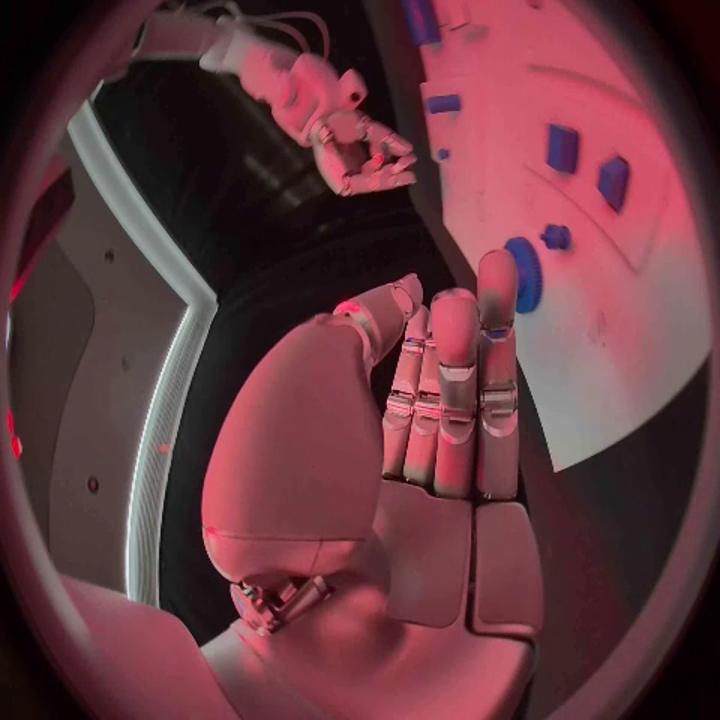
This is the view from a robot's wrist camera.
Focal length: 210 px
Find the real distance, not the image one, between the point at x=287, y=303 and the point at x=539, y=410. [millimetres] 1017
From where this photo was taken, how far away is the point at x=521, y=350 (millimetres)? 205
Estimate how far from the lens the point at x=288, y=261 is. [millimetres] 1099
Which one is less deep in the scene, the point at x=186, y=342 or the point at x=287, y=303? point at x=287, y=303
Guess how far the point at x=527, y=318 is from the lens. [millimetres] 178
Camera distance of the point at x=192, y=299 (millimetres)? 1217
